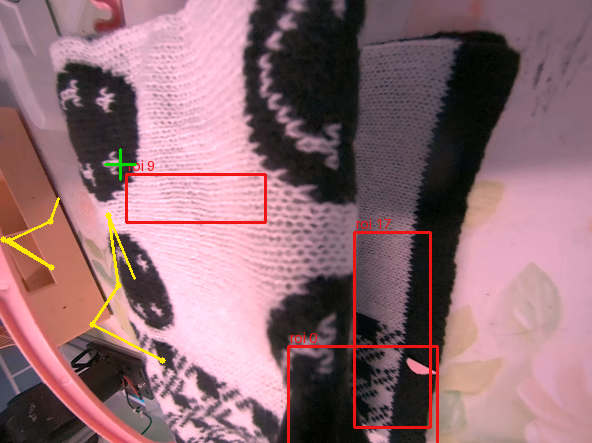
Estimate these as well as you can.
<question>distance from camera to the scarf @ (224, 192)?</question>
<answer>0.086 m</answer>
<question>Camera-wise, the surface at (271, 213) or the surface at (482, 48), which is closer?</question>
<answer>the surface at (271, 213)</answer>
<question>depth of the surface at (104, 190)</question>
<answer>0.132 m</answer>
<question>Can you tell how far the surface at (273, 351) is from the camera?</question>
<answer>0.083 m</answer>
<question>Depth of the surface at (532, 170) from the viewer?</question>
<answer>0.129 m</answer>
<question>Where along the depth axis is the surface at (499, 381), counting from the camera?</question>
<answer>0.164 m</answer>
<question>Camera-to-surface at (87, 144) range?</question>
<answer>0.127 m</answer>
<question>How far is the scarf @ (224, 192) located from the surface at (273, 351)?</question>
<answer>0.052 m</answer>
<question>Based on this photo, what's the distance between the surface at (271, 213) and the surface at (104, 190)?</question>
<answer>0.108 m</answer>
